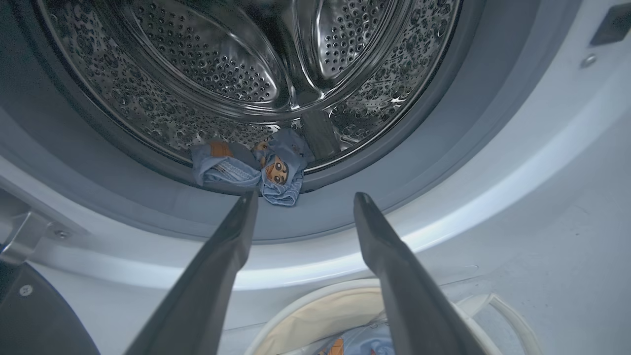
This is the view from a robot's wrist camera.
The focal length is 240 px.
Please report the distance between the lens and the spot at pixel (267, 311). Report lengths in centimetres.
34.2 cm
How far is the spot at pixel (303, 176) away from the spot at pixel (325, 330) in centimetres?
23.4 cm
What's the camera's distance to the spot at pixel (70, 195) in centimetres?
16.0 cm
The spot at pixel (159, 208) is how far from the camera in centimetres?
21.0 cm
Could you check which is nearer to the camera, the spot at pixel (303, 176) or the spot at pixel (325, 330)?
the spot at pixel (303, 176)
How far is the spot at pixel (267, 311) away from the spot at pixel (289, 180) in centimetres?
20.4 cm
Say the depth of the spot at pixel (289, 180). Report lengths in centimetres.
27.9 cm
